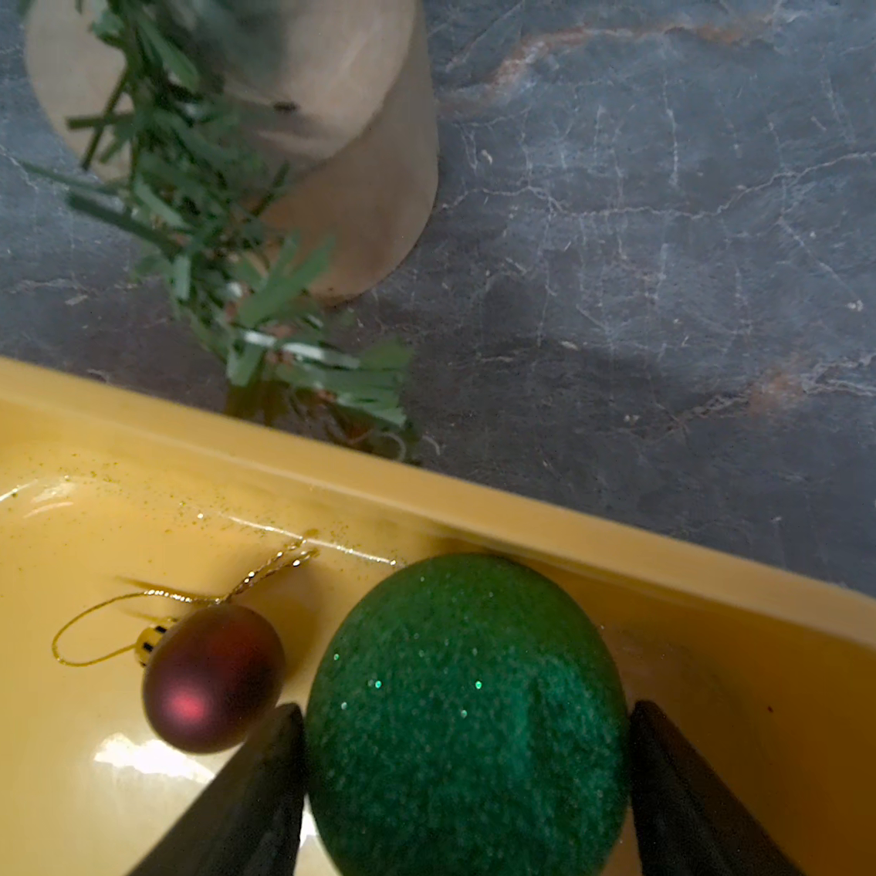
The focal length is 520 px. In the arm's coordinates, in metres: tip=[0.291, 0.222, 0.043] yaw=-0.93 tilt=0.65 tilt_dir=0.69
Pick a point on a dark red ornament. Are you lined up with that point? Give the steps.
Dark red ornament: at (211, 678)
Spot straight below the gripper: (474, 746)
Gap right in the image ~ -0.053 m
Gap up in the image ~ 0.009 m
Image right, in the arm's axes = (cos(yaw), sin(yaw)) = (cos(-0.93), sin(-0.93)) = (0.598, -0.802)
Image up, in the arm's axes = (-sin(yaw), cos(yaw)) = (0.802, 0.598)
Move = gap right * image right + gap up * image up = -0.053 * (0.598, -0.802) + 0.009 * (0.802, 0.598) = (-0.024, 0.048) m
Goal = tip + move = (0.291, 0.222) + (-0.024, 0.048) = (0.267, 0.270) m
Distance to move = sqrt((-0.024)**2 + 0.048**2) = 0.054 m
Lined up (within 0.02 m)? 0.054 >= 0.02, so no
